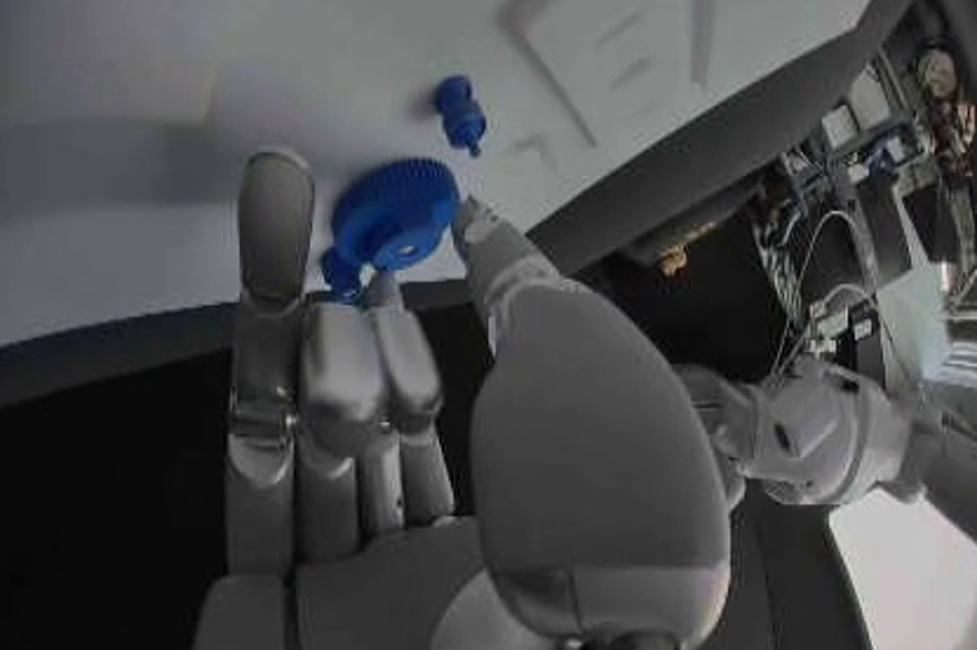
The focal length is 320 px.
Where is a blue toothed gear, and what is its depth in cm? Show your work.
Position in the image: (395, 217)
Endpoints: (330, 251), (455, 185)
Span in the image = √((455 - 330)² + (251 - 185)²) = 141 px
Physical span ≈ 5.9 cm
Distance from the camera = focal length × physical span / span in the image = 320 × 5.9 / 141 = 13.4 cm
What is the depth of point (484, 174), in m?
0.147
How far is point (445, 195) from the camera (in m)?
0.127
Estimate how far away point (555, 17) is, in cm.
6.7
